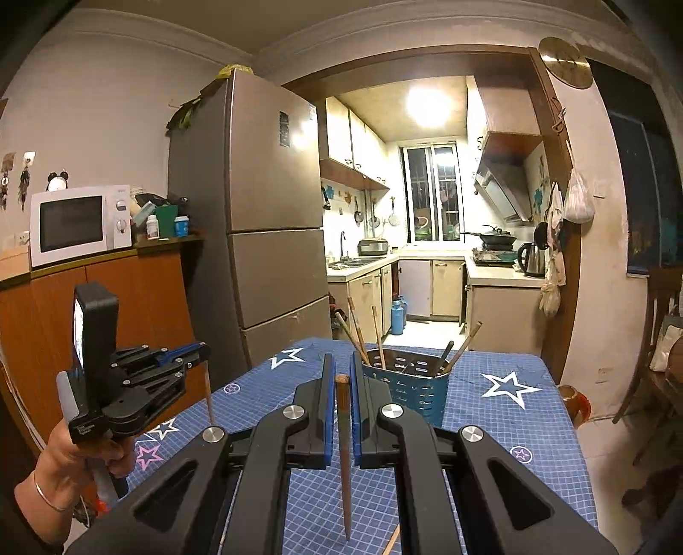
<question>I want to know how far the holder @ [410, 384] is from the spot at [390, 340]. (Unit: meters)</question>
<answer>2.32</answer>
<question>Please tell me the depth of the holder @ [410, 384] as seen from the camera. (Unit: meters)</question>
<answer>0.36</answer>
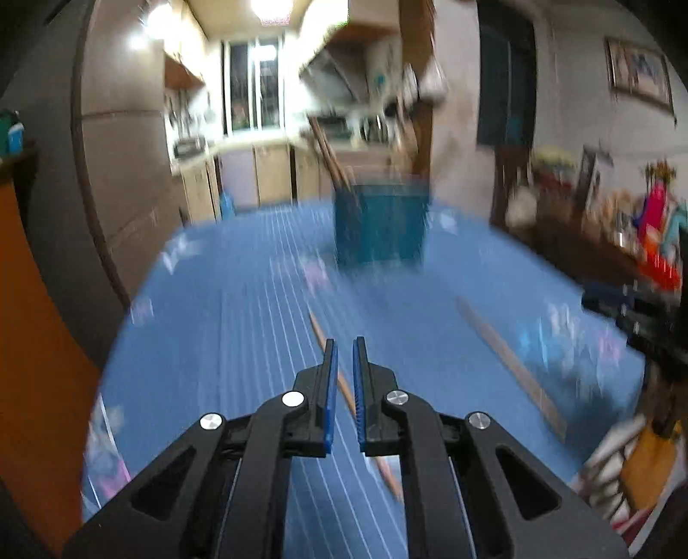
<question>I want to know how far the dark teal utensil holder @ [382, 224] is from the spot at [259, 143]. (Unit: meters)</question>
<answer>2.74</answer>
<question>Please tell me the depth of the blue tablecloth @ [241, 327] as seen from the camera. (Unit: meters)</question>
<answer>0.32</answer>
